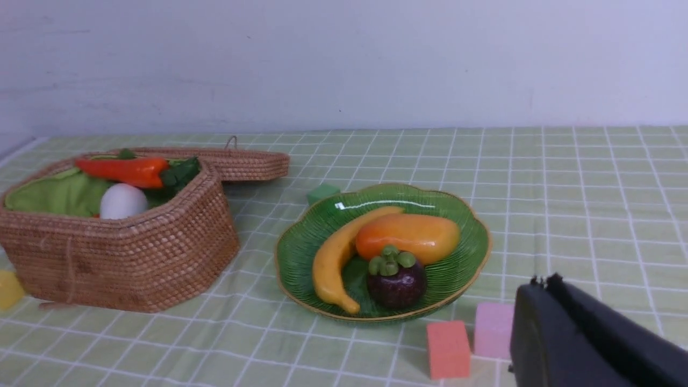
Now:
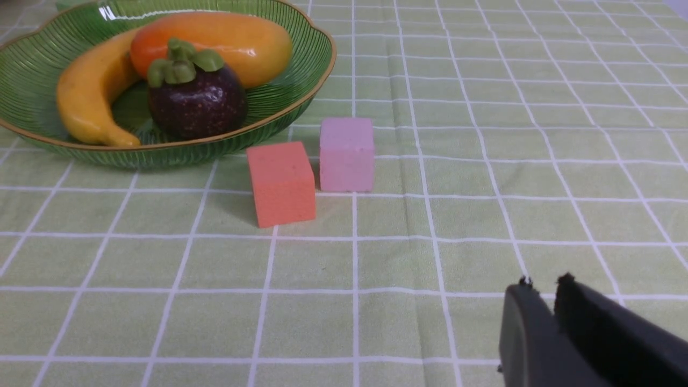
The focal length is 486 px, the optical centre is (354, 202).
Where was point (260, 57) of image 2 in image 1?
[437, 246]
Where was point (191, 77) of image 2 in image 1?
[396, 272]
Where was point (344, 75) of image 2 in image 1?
[498, 251]
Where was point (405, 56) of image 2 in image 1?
[549, 235]
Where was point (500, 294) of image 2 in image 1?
out of view
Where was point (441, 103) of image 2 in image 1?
[575, 283]
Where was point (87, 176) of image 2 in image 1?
[327, 326]
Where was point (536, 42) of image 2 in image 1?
[670, 224]
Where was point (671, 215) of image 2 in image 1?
out of view
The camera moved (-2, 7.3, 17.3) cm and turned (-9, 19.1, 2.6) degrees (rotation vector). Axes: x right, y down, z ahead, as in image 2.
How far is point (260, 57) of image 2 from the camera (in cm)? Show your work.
Same point in image 1: (437, 246)
Lens distortion: small
With the camera's turn undone = (437, 246) rotated by (9, -19.1, -2.6) degrees = (273, 169)
Shift in y = 169 - 57 = 112 px
Pixels from centre = 169 - 202 = -33 px
Depth = (focal length · move down - pixels from centre · move ahead) / shift = (486 · 7.3 - (-33) · 17.3) / 112 = (3547.8 - (-570.9)) / 112 = 4118.7 / 112 = 36.8 cm
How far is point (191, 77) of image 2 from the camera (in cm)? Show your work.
Same point in image 1: (396, 272)
Lens distortion: small
With the camera's turn undone = (396, 272) rotated by (9, -19.1, -2.6) degrees = (233, 197)
Shift in y = 197 - 77 = 120 px
Pixels from centre = 197 - 202 = -5 px
Depth = (focal length · move down - pixels from centre · move ahead) / shift = (486 · 7.3 - (-5) · 17.3) / 120 = (3547.8 - (-86.5)) / 120 = 3634.3 / 120 = 30.3 cm
